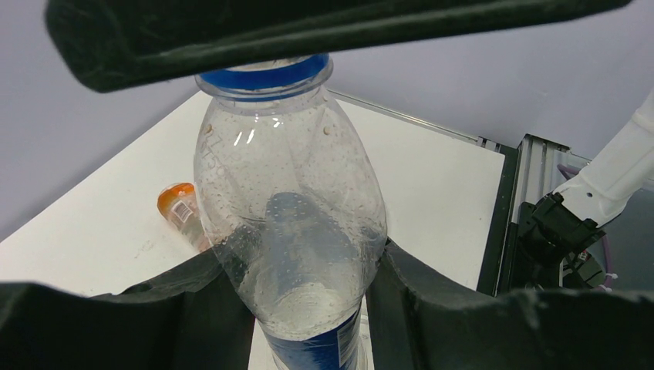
What is the distance between the camera and the spot at 531,192 in cm? ~64.0 cm
what's the gap in depth from the spot at 632,271 to the spot at 487,68
In cm, please. ~13.0 cm
If I drew a straight line from the spot at 531,192 to the spot at 487,68, how long would it be in cm? ~26.2 cm
Need depth of the spot at 510,282 from the camera. In cm, please. ~51.3 cm
What's the distance to the spot at 91,230 from the camera position in cm? ~54.7 cm
Camera-to-spot at 130,197 range in cm? ~59.2 cm
